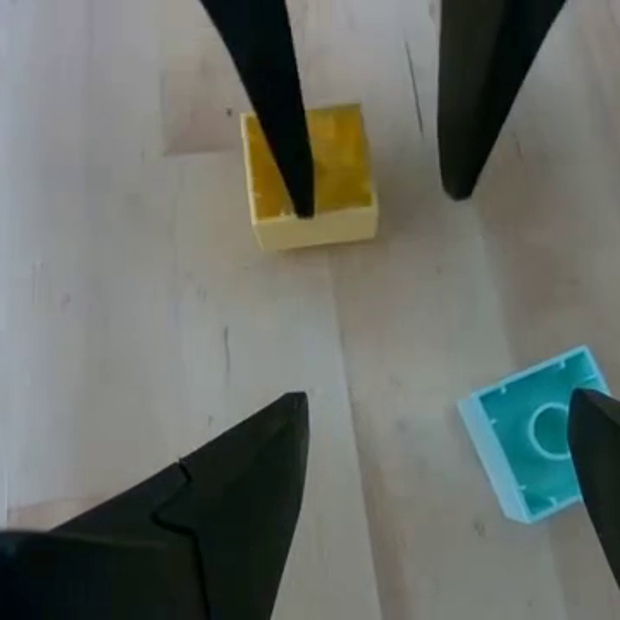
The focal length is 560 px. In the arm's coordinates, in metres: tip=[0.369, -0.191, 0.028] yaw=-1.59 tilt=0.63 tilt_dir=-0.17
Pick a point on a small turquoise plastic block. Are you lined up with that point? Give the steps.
Small turquoise plastic block: at (536, 429)
Where the gripper would land if lowered vertically: (415, 429)
Offset right in the picture ≈ 0.026 m
Offset up in the picture ≈ -0.002 m
Picture right, in the arm's axes = (cos(yaw), sin(yaw)) = (cos(-1.59), sin(-1.59)) = (-0.019, -1.000)
Picture up, in the arm's axes = (-sin(yaw), cos(yaw)) = (1.000, -0.019)
Move = offset right * picture right + offset up * picture up = 0.026 * (-0.019, -1.000) + (-0.002) * (1.000, -0.019) = (-0.002, -0.026) m
Goal = tip + move = (0.369, -0.191) + (-0.002, -0.026) = (0.367, -0.217) m
Length of the move = sqrt((-0.002)^2 + (-0.026)^2) = 0.026 m
Lined up (within 0.02 m)? 0.026 >= 0.02, so no
